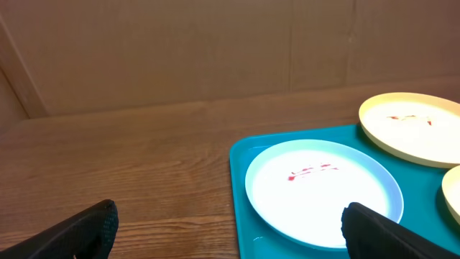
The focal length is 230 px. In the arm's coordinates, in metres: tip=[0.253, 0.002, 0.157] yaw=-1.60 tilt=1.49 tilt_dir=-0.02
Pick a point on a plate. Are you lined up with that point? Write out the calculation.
Plate: pixel (310, 175)
Spot straight below the gripper: below the picture
Gap right in the picture: about 0.103 m
Gap up in the picture: about 0.189 m
Picture right, in the arm's axes = (cos(yaw), sin(yaw)) = (cos(-1.60), sin(-1.60)) = (-0.029, -1.000)
Picture up, in the arm's axes = (-sin(yaw), cos(yaw)) = (1.000, -0.029)
Move = gap right * picture right + gap up * picture up = 0.103 * (-0.029, -1.000) + 0.189 * (1.000, -0.029) = (0.186, -0.108) m
Target = tip + move = (0.253, 0.002) + (0.186, -0.108) = (0.439, -0.106) m
Length of the move = sqrt(0.186^2 + (-0.108)^2) = 0.215 m
Lined up (within 0.02 m)? 0.215 >= 0.02, so no
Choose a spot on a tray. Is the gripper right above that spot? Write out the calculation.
Tray: pixel (428, 219)
Spot straight below the gripper: below the picture
Gap right in the picture: about 0.212 m
Gap up in the picture: about 0.108 m
Picture right, in the arm's axes = (cos(yaw), sin(yaw)) = (cos(-1.60), sin(-1.60)) = (-0.029, -1.000)
Picture up, in the arm's axes = (-sin(yaw), cos(yaw)) = (1.000, -0.029)
Move = gap right * picture right + gap up * picture up = 0.212 * (-0.029, -1.000) + 0.108 * (1.000, -0.029) = (0.102, -0.215) m
Target = tip + move = (0.253, 0.002) + (0.102, -0.215) = (0.355, -0.213) m
Length of the move = sqrt(0.102^2 + (-0.215)^2) = 0.238 m
Lined up (within 0.02 m)? 0.238 >= 0.02, so no
